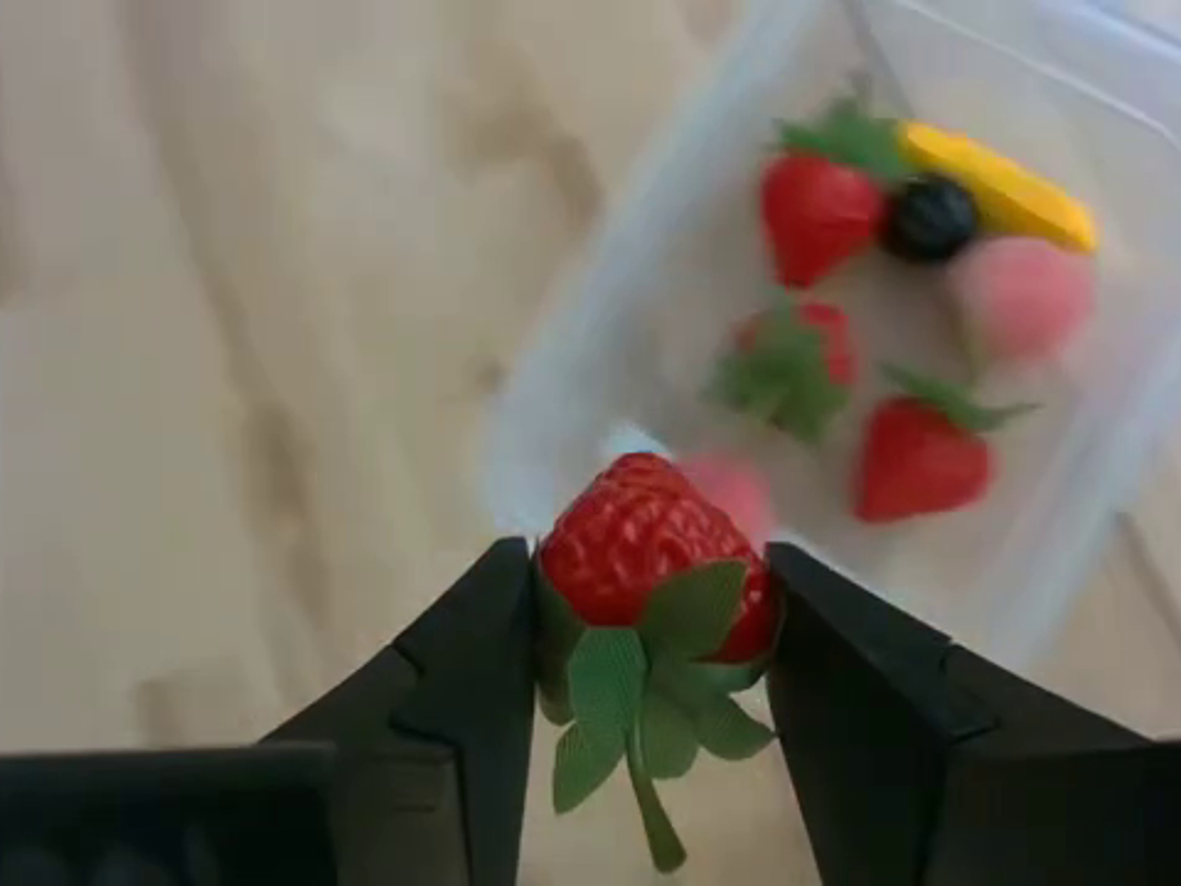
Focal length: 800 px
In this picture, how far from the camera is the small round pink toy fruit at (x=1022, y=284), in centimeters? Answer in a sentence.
The estimated depth of the small round pink toy fruit at (x=1022, y=284) from the camera is 19 centimeters.
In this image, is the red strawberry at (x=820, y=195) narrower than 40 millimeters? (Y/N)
Y
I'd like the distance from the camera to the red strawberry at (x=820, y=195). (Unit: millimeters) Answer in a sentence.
Looking through the camera, the red strawberry at (x=820, y=195) is about 199 millimeters away.
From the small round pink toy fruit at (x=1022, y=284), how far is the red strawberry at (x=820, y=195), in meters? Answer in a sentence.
The small round pink toy fruit at (x=1022, y=284) and the red strawberry at (x=820, y=195) are 0.05 meters apart.
